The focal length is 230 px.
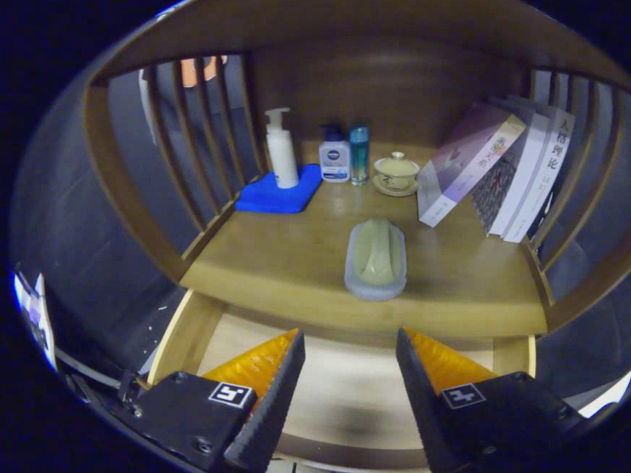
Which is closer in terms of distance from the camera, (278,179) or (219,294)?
(219,294)

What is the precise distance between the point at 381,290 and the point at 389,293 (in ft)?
0.035

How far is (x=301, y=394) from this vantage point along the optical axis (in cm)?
26.4

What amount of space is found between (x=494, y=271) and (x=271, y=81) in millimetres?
542

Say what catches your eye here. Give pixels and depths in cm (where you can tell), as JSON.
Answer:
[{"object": "clear dish", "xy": [376, 292]}, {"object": "saucer", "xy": [396, 192], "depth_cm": 39.3}, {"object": "white pump bottle", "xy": [281, 150], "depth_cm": 39.6}, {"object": "drawer", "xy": [188, 332], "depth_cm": 29.8}, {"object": "small white bottle", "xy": [333, 156], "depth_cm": 41.9}, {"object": "blue cloth", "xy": [279, 194], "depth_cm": 41.4}]

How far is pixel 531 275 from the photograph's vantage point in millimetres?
224

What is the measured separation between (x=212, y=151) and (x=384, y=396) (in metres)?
0.518

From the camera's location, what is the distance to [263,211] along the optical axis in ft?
1.359

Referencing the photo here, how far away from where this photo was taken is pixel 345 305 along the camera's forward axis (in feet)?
0.839

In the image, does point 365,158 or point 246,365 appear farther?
point 365,158

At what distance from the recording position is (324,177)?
1.518 feet

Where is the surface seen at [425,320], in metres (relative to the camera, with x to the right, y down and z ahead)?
(0.119, 0.108, 0.221)

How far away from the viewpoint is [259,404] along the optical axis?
0.066m

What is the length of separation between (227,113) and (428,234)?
42.3 cm

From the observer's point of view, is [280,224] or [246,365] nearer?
[246,365]

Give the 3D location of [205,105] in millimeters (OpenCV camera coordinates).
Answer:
(-191, -239, 283)

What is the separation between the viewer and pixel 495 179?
0.273 metres

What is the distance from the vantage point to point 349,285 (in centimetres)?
26.2
